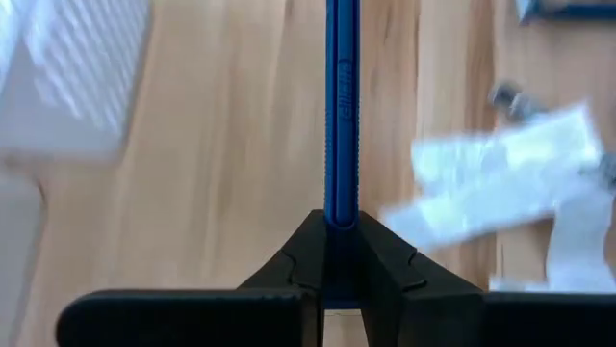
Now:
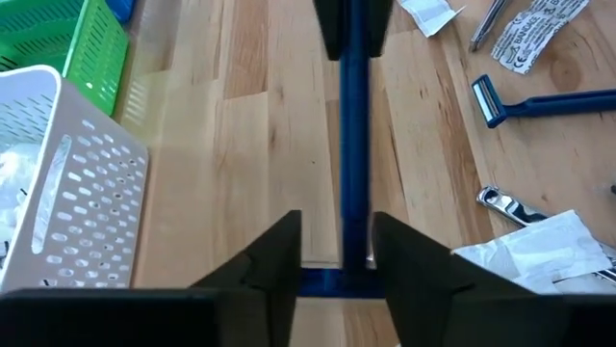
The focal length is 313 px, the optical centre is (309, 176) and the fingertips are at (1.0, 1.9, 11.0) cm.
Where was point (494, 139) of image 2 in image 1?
[521, 40]
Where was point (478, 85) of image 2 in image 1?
out of view
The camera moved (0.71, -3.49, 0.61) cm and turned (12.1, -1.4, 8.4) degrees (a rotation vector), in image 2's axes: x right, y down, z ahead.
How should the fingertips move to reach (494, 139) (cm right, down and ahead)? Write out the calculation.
Match in image 1: (521, 40)
Lens distortion: small
Without the rotation = (521, 40) rotated by (-12.1, 1.4, -8.4) degrees = (500, 84)
Parallax in y = 84 - 139 = -55 px
Pixels from centre = 84 - 176 = -92 px
Depth = (focal length * move down - pixels from centre * move ahead) / parallax = (313 * (-3.49) - (-92) * 0.61) / (-55) = (-1092.37 - (-56.12)) / (-55) = -1036.25 / (-55) = 18.8 cm
Right of the camera = (x - centre x) * depth / focal length = (494 - 309) * 18.8 / 313 = 11.1 cm
Down from the camera = (y - centre y) * depth / focal length = (139 - 176) * 18.8 / 313 = -2.2 cm
From the fingertips = (right, down, depth) - fingertips = (11.1, -2.2, 18.8) - (1.0, 1.9, 11.0) = (10.1, -4.1, 7.8) cm
Would closing now pinch that exact spot? no
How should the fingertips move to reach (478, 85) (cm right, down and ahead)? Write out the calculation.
Match in image 1: out of view, so can't triangulate
Estimated depth ~ 19.4 cm
Right of the camera = (x - centre x) * depth / focal length = (478 - 309) * 19.4 / 313 = 10.5 cm
Down from the camera = (y - centre y) * depth / focal length = (85 - 176) * 19.4 / 313 = -5.6 cm
From the fingertips = (right, down, depth) - fingertips = (10.5, -5.6, 19.4) - (1.0, 1.9, 11.0) = (9.5, -7.5, 8.4) cm
Would closing now pinch that exact spot? no
